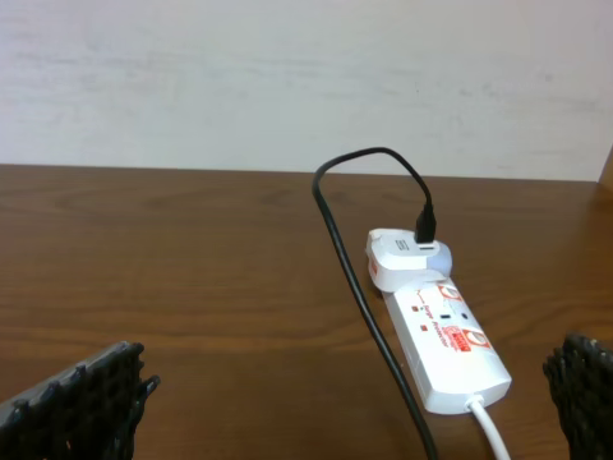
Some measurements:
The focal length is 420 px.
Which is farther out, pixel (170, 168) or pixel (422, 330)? pixel (170, 168)
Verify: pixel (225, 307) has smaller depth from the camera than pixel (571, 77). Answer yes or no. yes
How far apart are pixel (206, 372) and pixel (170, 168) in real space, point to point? about 0.387 m
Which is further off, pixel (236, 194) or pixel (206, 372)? pixel (236, 194)
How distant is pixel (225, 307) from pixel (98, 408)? about 0.284 m
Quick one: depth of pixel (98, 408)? about 0.080 m
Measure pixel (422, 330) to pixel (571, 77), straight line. about 0.512 m
